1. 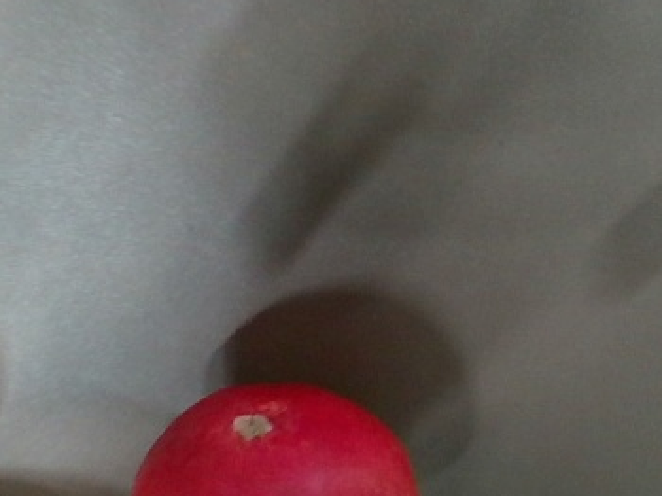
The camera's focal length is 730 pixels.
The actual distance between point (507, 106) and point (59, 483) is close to 0.186 m.
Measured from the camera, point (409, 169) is 0.172 m away.
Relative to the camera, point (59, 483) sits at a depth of 0.240 m.
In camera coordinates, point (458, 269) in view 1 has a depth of 0.185 m.
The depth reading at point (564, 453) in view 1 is 0.212 m.
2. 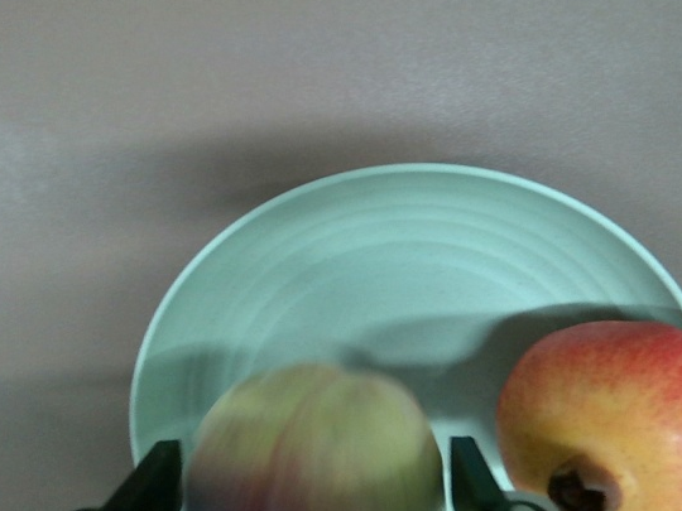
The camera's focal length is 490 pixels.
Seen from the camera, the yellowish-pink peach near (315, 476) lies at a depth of 0.111 m.
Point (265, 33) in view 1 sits 0.160 m from the camera.
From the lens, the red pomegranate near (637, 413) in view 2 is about 0.124 m away.
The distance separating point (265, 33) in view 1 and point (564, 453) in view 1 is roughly 0.144 m.
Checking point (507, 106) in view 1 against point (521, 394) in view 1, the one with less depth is point (507, 106) in view 1.
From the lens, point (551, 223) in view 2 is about 0.170 m away.
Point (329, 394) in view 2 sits 0.131 m from the camera.
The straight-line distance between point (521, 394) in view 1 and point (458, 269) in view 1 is 0.045 m.
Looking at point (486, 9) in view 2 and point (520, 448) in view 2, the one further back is point (486, 9) in view 2.
